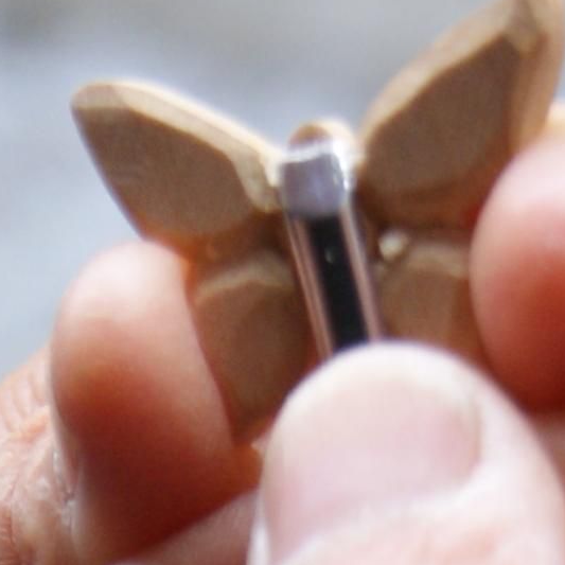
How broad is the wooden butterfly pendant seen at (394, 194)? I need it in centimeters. 3.4cm
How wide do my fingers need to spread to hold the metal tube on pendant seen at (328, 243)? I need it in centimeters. 0.5cm
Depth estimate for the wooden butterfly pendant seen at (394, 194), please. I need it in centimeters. 15.0cm
